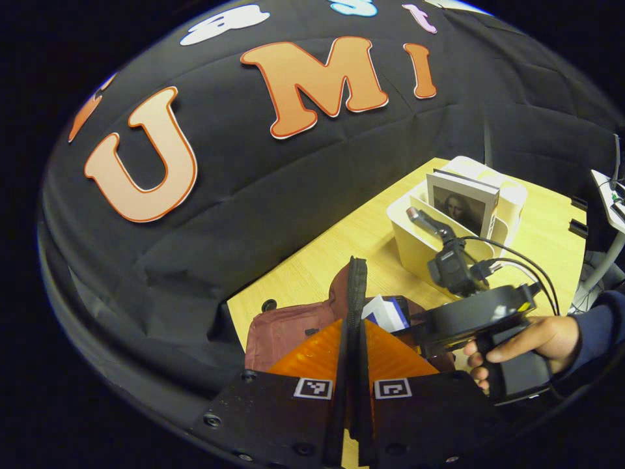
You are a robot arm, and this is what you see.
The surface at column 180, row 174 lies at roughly 40.0 cm from the camera.
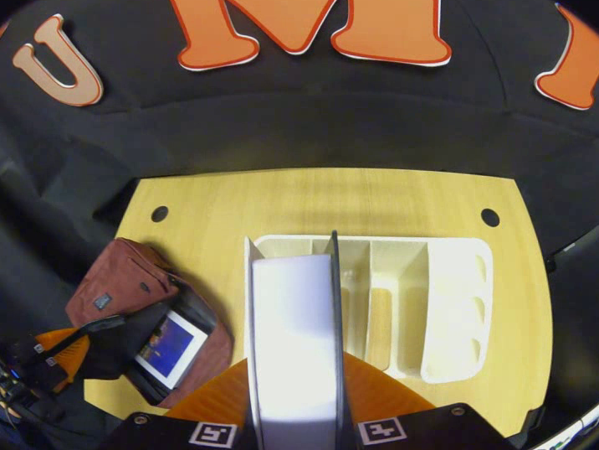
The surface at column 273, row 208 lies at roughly 64.7 cm from the camera.
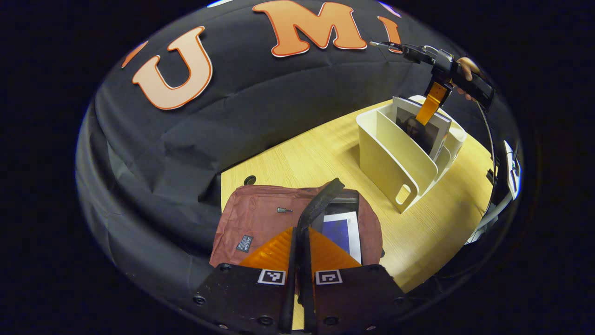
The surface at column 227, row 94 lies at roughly 39.1 cm from the camera.
